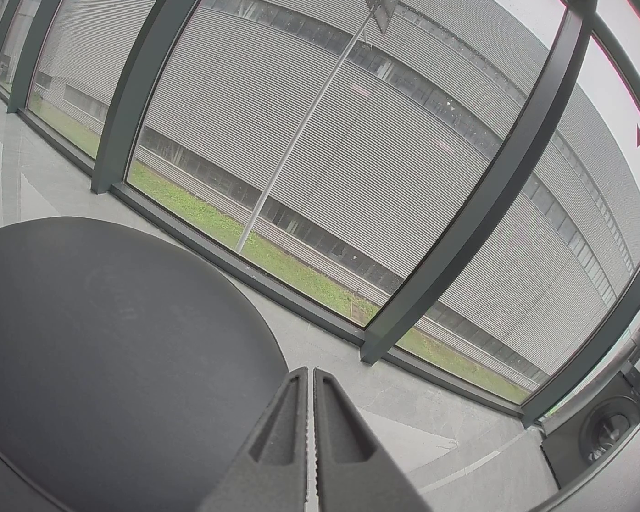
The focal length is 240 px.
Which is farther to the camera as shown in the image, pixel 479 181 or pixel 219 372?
pixel 479 181

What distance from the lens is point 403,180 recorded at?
0.85 metres

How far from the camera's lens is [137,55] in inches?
22.99

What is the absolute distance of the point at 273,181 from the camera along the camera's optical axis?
89.3 cm

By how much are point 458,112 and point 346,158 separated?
1.532 ft

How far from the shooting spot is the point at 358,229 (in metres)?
0.94

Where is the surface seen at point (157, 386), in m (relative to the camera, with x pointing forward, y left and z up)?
(0.126, 0.106, -0.088)

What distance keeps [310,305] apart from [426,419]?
0.72 meters

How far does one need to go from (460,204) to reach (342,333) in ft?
2.43

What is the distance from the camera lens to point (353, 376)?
894 millimetres

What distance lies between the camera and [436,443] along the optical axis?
29.84 inches

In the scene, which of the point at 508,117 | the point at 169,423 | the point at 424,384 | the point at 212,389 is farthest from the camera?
the point at 424,384

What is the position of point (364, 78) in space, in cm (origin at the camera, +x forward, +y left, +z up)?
(71.6, -16.6, 63.0)

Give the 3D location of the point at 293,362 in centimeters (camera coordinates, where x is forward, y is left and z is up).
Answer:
(80.8, 9.2, -38.1)

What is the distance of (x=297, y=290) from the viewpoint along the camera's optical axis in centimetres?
108.5

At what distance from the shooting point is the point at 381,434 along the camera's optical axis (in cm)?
70.6

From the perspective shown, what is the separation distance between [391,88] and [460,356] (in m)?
1.31

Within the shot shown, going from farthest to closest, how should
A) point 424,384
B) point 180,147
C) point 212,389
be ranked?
point 424,384 > point 180,147 > point 212,389

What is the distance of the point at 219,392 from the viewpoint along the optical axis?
0.15 m

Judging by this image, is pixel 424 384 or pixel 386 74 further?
pixel 424 384

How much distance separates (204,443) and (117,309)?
0.394 feet

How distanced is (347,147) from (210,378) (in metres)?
0.84

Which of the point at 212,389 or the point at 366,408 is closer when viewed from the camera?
the point at 212,389
